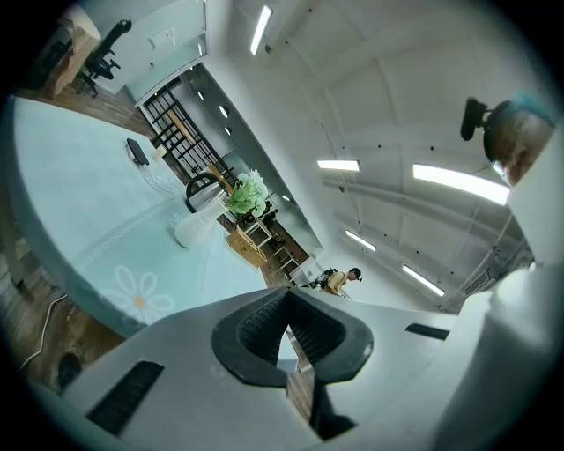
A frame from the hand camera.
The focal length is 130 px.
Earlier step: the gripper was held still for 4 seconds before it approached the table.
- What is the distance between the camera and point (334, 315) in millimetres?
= 63
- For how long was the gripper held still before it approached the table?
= The gripper was held still for 4 seconds.
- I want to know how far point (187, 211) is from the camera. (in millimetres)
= 546
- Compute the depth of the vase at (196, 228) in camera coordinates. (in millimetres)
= 372
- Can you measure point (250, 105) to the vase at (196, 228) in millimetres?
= 4229
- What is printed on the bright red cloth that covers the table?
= The cloth is pale blue, with a flower design.
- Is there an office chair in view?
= Yes, a black one.
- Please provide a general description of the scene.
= The view is tilted and shows a large indoor room with a high white ceiling and bright rectangular lights. A table with a pale blue covering holds white-and-green flowers and a few other items, while part of a grey gripper fills the foreground. People are partly visible towards the right, and an office chair stands in the upper left.
